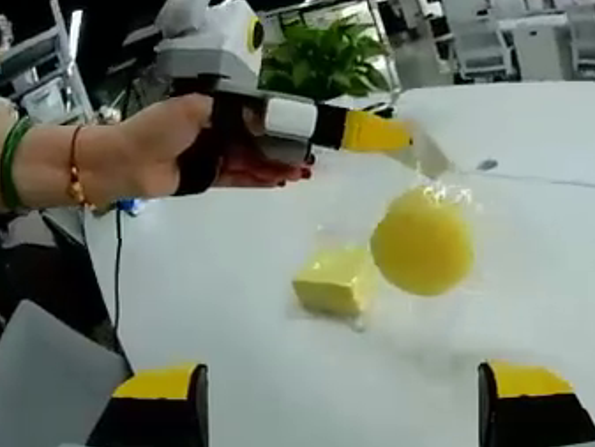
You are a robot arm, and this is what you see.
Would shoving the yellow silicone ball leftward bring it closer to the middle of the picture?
yes
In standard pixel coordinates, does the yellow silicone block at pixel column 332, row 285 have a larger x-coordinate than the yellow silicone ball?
no
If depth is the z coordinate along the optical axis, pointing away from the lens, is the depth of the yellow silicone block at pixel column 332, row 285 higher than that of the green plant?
no
